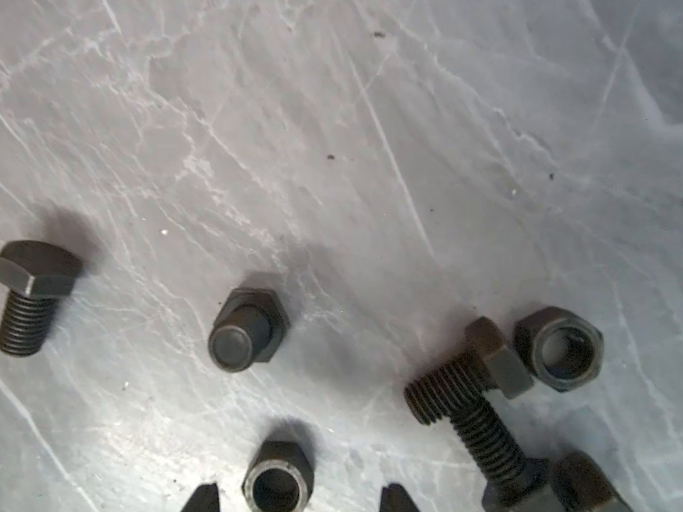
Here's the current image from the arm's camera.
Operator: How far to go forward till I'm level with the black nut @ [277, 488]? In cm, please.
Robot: 2.8
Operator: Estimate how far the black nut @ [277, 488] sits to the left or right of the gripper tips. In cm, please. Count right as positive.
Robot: -0.6
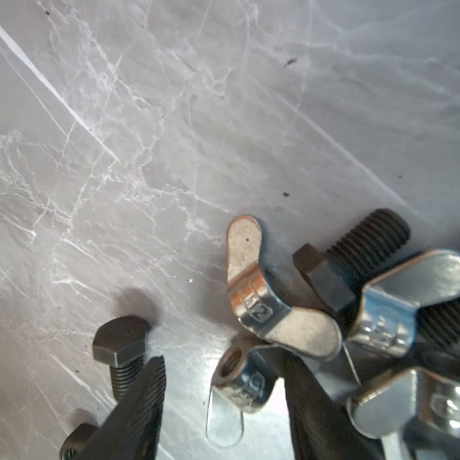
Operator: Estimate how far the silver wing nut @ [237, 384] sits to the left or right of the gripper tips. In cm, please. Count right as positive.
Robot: 0.5
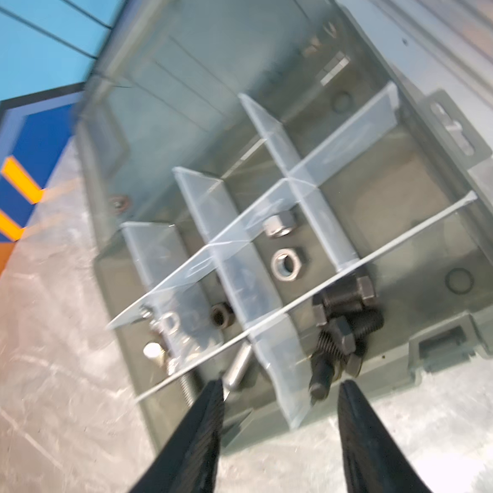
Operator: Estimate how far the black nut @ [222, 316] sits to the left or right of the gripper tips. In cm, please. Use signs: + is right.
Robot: -5.1
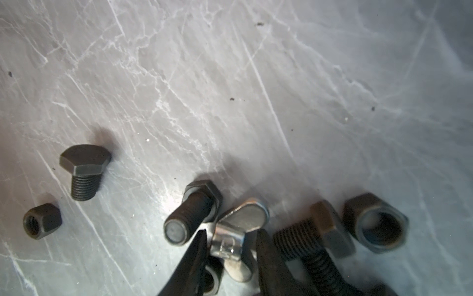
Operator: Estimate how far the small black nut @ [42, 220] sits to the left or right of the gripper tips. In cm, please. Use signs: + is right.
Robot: -13.8
